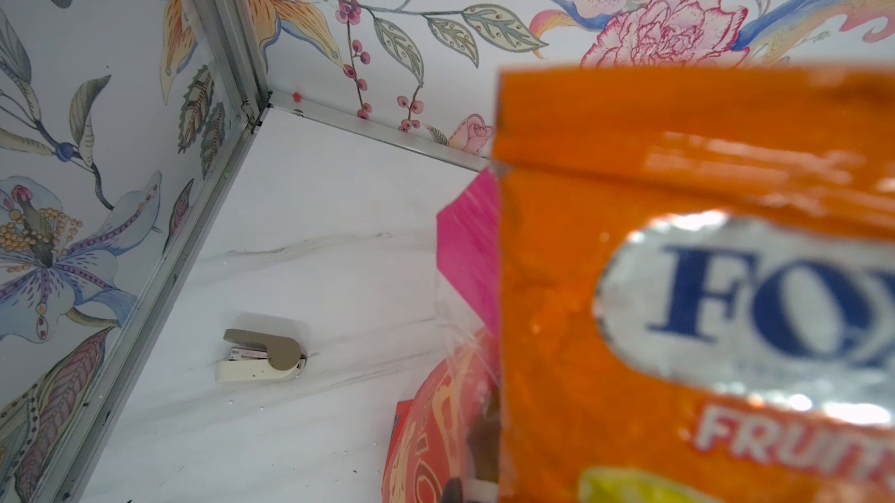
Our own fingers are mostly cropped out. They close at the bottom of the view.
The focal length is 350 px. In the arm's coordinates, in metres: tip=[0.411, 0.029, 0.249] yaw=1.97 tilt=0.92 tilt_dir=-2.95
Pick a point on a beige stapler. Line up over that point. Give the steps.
Beige stapler: at (265, 356)
Spot straight below the gripper: (466, 499)
Offset right in the image ≈ -0.118 m
Offset up in the image ≈ 0.089 m
Image right, in the arm's axes = (cos(yaw), sin(yaw)) = (cos(1.97), sin(1.97)) = (-0.389, 0.921)
Image up, in the arm's axes = (-sin(yaw), cos(yaw)) = (-0.921, -0.389)
Move = offset right · image right + offset up · image up = -0.118 · (-0.389, 0.921) + 0.089 · (-0.921, -0.389) = (-0.036, -0.143) m
Goal = tip + move = (0.411, 0.029) + (-0.036, -0.143) = (0.375, -0.114) m
Distance to move = √((-0.036)² + (-0.143)²) = 0.147 m
Lined up to begin with (within 0.02 m)? 0.147 ≥ 0.02, so no
